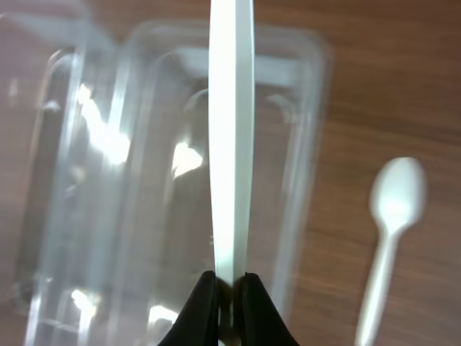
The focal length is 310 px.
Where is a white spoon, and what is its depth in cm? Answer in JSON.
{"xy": [398, 192], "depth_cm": 26.4}
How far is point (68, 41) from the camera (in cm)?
33.1
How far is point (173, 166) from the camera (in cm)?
30.7
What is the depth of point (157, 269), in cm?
31.0
